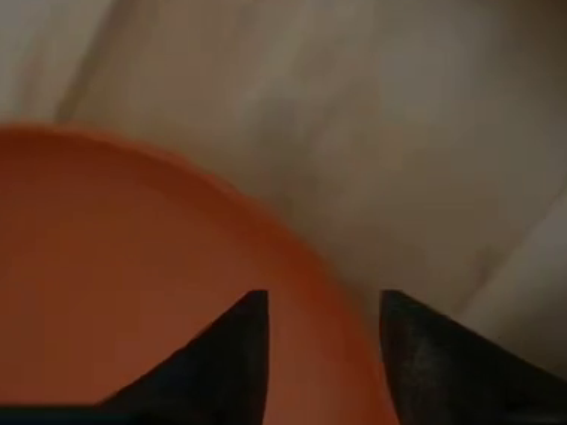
**Question:** Depth to the spot at <367, 264>, please.
**Answer:** Close to 15.0 cm.

**Question:** Depth to the spot at <391, 106>, please.
**Answer:** Close to 14.1 cm.

**Question:** Depth to the spot at <333, 87>, please.
**Answer:** Close to 14.1 cm.

**Question:** Depth to the spot at <563, 79>, please.
**Answer:** Close to 13.5 cm.

**Question:** Depth to the spot at <255, 234>, please.
**Answer:** Close to 14.7 cm.

**Question:** Depth to the spot at <44, 236>, please.
**Answer:** Close to 15.9 cm.

**Question:** Find out if the spot at <354, 255> is farther than 20 cm from the camera
True or false?
**Answer:** false

